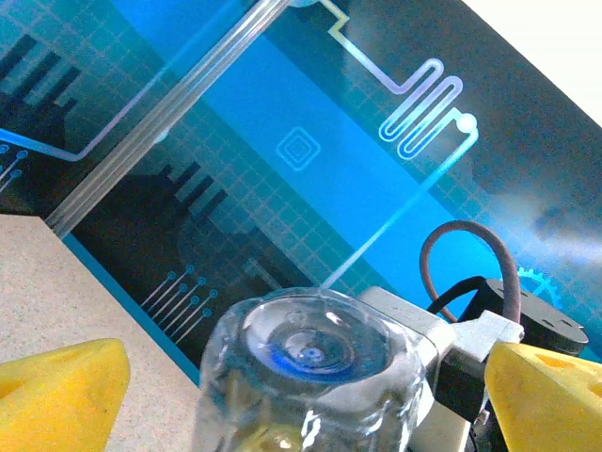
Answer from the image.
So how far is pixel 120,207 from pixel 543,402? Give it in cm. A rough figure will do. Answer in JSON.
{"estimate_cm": 85}
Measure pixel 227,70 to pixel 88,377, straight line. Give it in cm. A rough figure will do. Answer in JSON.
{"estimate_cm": 81}
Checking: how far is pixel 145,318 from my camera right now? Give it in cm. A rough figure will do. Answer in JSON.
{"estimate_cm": 77}
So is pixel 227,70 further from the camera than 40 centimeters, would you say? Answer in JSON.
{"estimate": true}
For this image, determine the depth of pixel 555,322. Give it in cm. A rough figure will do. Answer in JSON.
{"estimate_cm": 21}
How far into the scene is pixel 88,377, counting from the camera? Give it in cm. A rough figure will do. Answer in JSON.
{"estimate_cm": 8}
